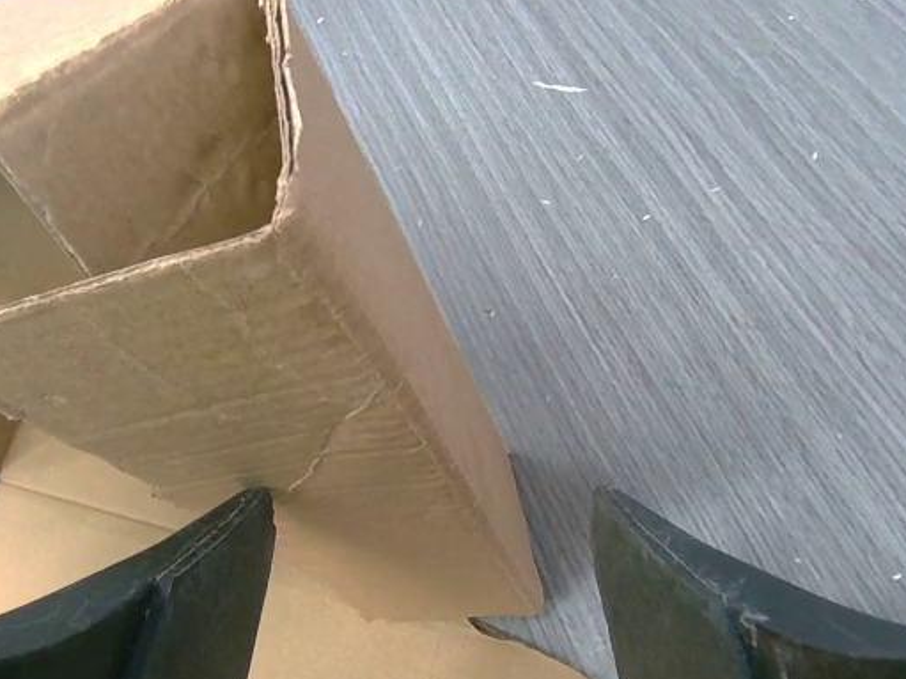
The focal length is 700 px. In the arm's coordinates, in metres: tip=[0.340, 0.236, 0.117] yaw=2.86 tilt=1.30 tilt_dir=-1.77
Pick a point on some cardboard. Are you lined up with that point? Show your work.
Cardboard: pixel (281, 355)
Where the gripper would land if lowered vertically: (425, 499)
Offset right in the picture ≈ -0.002 m
Offset up in the picture ≈ 0.005 m
Picture right, in the arm's axes = (cos(yaw), sin(yaw)) = (cos(2.86), sin(2.86)) = (-0.961, 0.278)
Picture up, in the arm's axes = (-sin(yaw), cos(yaw)) = (-0.278, -0.961)
Move = offset right × picture right + offset up × picture up = -0.002 × (-0.961, 0.278) + 0.005 × (-0.278, -0.961) = (0.001, -0.005) m
Target = tip + move = (0.340, 0.236) + (0.001, -0.005) = (0.341, 0.231) m
Length of the move = √(0.001² + (-0.005)²) = 0.005 m
Lined up (within 0.02 m)? 0.005 < 0.02, so yes
